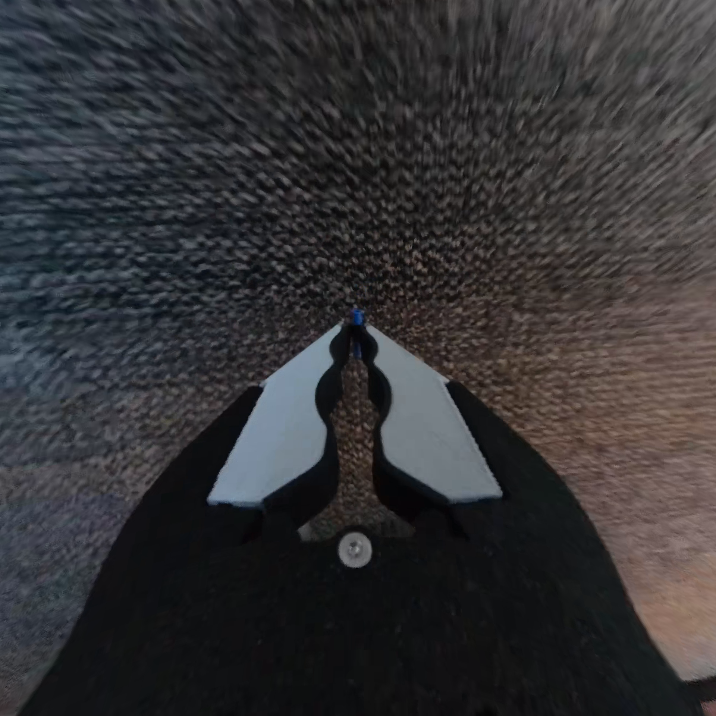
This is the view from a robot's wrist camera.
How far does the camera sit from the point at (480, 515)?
2.4 inches
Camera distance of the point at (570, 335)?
8.9 inches
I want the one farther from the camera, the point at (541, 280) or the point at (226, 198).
the point at (541, 280)
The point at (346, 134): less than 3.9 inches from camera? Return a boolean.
false
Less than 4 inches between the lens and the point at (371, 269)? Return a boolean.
false
